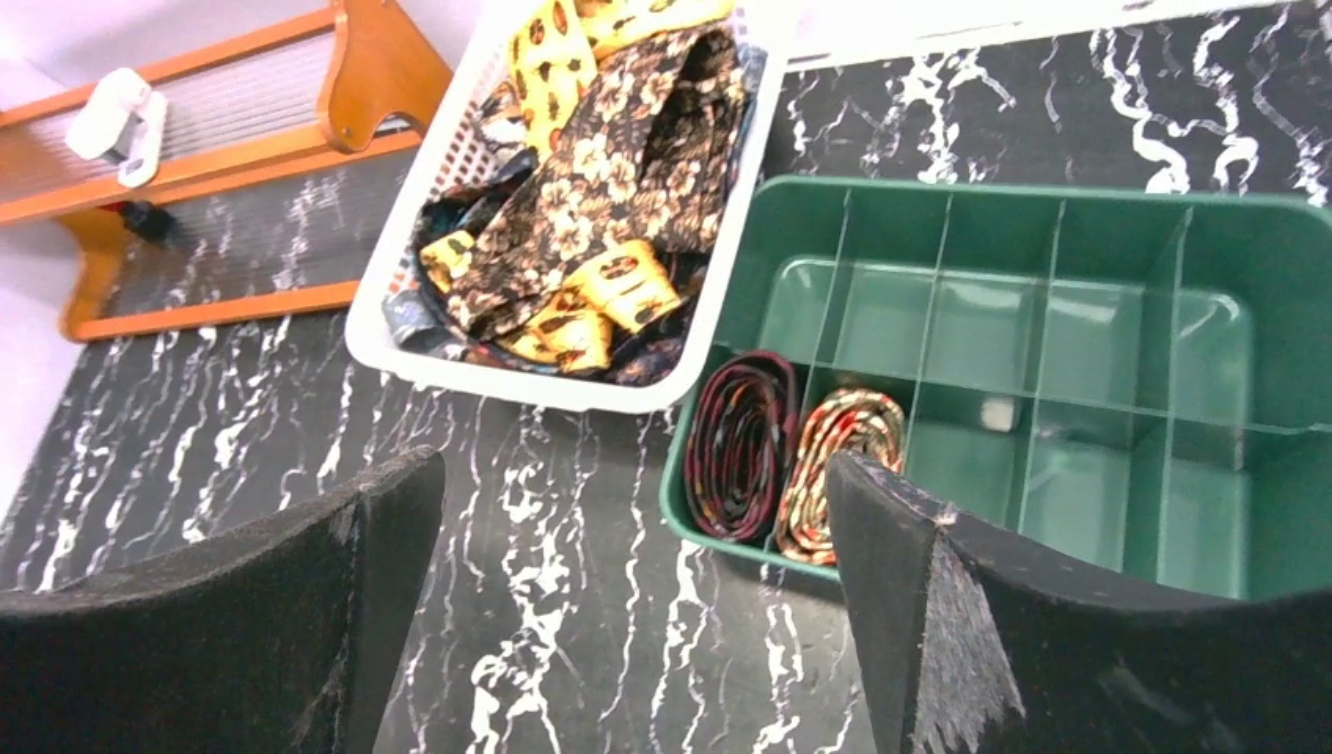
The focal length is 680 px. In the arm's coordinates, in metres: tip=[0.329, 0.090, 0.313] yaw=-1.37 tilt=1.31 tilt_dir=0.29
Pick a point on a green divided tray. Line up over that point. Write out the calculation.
Green divided tray: at (1089, 329)
Spot straight below the gripper: (808, 605)
Error right in the picture ≈ 0.187 m
Error up in the picture ≈ 0.153 m
Picture right, in the arm's axes = (cos(yaw), sin(yaw)) = (cos(-1.37), sin(-1.37)) = (0.199, -0.980)
Picture up, in the arm's axes = (-sin(yaw), cos(yaw)) = (0.980, 0.199)
Move = error right × picture right + error up × picture up = 0.187 × (0.199, -0.980) + 0.153 × (0.980, 0.199) = (0.187, -0.153) m
New position = tip + move = (0.329, 0.090) + (0.187, -0.153) = (0.516, -0.063) m
Distance to move = √(0.187² + (-0.153)²) = 0.242 m
Lined up before the move (within 0.02 m)? 0.242 ≥ 0.02, so no
